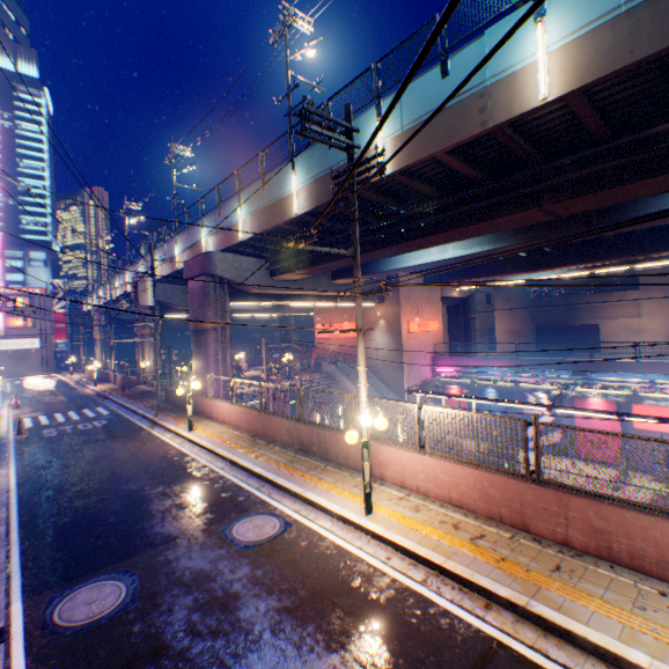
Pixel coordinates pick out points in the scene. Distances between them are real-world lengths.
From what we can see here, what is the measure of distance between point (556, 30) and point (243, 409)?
15491 mm

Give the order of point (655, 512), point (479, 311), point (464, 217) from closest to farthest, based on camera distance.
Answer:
point (655, 512), point (464, 217), point (479, 311)

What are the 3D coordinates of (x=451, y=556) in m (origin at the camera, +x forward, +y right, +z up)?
(6.84, 2.11, -3.99)

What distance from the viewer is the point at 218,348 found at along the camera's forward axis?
2257 cm

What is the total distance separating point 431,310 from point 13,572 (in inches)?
1325

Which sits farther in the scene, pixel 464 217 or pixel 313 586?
pixel 464 217

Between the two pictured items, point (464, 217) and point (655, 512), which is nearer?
point (655, 512)

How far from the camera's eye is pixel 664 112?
9901mm

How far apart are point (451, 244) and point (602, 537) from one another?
16.5 meters

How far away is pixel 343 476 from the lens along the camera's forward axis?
10669 millimetres

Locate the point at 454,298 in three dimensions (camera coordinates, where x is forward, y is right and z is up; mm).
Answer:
(41404, 13222, 4118)

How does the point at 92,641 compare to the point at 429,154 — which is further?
the point at 429,154

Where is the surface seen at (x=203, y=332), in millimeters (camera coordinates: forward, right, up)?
(22904, -8233, 148)

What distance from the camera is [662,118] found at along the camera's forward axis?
997 cm

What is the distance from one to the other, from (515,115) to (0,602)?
1480cm

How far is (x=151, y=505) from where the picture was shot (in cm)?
978

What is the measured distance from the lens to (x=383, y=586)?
642 cm

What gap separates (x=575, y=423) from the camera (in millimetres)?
27109

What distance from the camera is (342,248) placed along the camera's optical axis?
61.7 feet

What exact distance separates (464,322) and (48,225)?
8575cm

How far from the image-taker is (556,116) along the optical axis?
984 centimetres

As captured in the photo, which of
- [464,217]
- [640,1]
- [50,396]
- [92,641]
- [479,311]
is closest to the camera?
[92,641]

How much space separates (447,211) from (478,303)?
44.4 metres
